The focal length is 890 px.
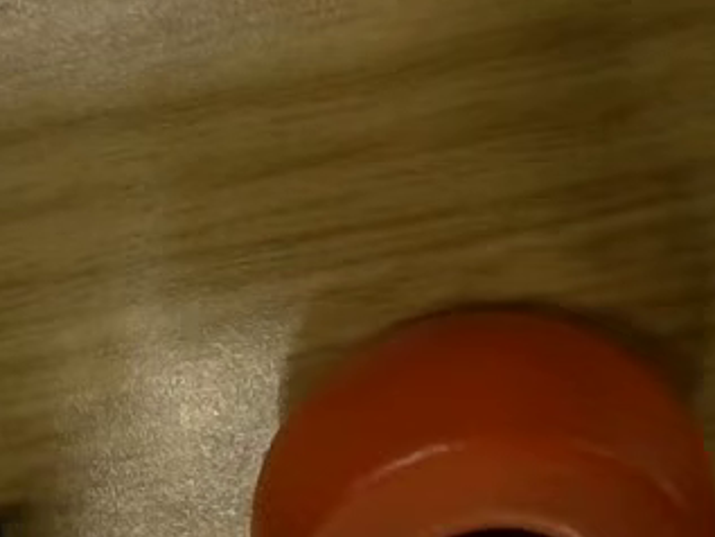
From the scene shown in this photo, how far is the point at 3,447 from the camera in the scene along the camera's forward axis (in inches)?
3.63

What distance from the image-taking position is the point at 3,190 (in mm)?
79

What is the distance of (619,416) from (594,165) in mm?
22

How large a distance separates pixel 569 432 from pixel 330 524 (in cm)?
2.1

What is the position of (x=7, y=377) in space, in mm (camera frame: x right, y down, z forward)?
(-34, 11, 88)

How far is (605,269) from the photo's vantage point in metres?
0.08

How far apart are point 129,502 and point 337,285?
0.112ft

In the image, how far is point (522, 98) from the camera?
0.244ft

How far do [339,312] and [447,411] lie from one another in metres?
0.02

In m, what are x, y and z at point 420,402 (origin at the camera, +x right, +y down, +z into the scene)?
(0.005, 0.011, 0.070)

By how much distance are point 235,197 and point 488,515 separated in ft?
0.11

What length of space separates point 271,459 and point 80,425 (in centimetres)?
2.3

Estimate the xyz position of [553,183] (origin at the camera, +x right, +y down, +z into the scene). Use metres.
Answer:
(0.018, -0.008, 0.078)

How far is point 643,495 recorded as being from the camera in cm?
6.9

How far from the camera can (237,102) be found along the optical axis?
7.5cm

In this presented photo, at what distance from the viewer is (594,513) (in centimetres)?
7.0

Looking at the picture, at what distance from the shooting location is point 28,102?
76mm

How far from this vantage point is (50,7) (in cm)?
7.2
